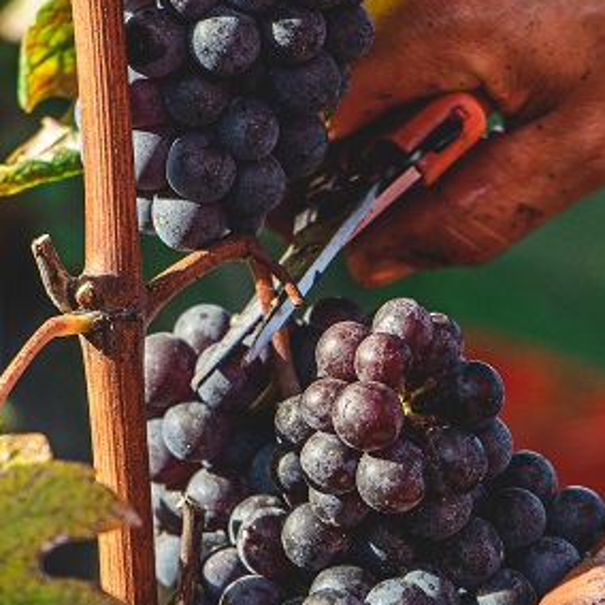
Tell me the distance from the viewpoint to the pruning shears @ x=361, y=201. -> ~486 millimetres
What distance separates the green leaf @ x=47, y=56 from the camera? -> ~483 millimetres
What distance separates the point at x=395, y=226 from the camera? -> ~539 millimetres
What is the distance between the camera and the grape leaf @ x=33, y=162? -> ~476 millimetres
